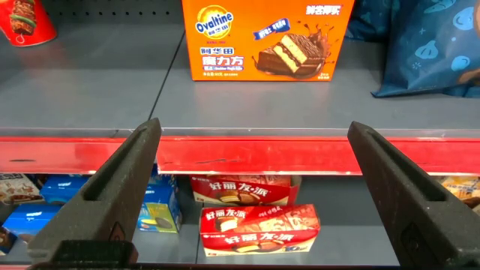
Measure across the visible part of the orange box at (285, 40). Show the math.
Actual span ≈ 17.4 cm
Opposite edges: (186, 40), (342, 40)
Span in pixels = 342 − 186 = 156 px
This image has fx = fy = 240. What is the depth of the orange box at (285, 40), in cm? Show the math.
Distance = focal length × actual span ÷ span in pixels = 240 × 17.4 ÷ 156 = 26.8 cm
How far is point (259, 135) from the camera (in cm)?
24.5
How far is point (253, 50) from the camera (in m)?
0.280
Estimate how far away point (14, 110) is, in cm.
26.8
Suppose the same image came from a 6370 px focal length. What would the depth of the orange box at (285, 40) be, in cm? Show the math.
Distance = focal length × actual span ÷ span in pixels = 6370 × 17.4 ÷ 156 = 710.5 cm
